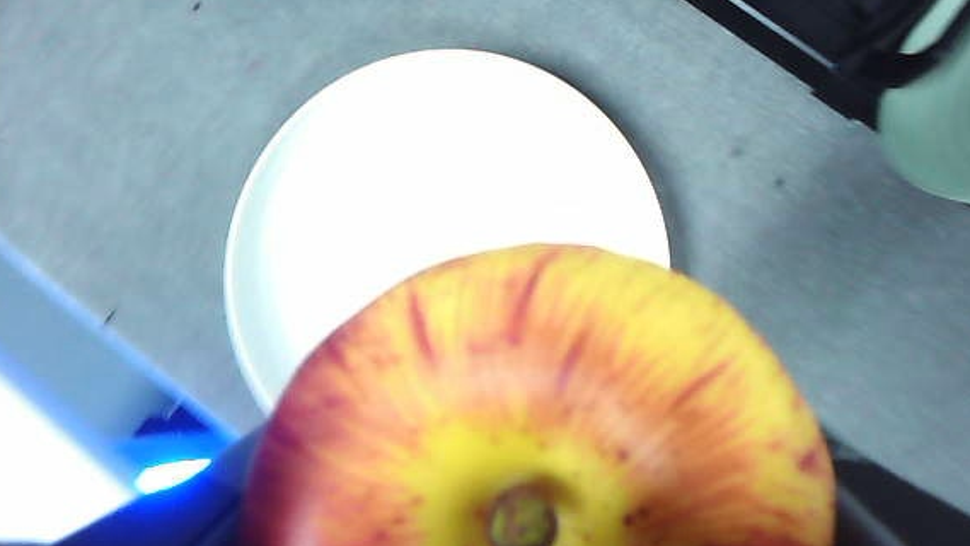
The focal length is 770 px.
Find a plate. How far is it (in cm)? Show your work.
Location: (433, 210)
Endpoints: (224, 273), (618, 129)
Size in pixels = sqrt((618 - 224)^2 + (273 - 129)^2) = 419 px
True size: about 19.1 cm
Depth = focal length * true size / size in pixels = 770 * 19.1 / 419 = 35.1 cm
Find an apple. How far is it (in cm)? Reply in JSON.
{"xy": [542, 468], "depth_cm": 8.1}
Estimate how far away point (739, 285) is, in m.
0.37
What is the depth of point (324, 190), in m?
0.37
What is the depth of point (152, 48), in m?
0.39
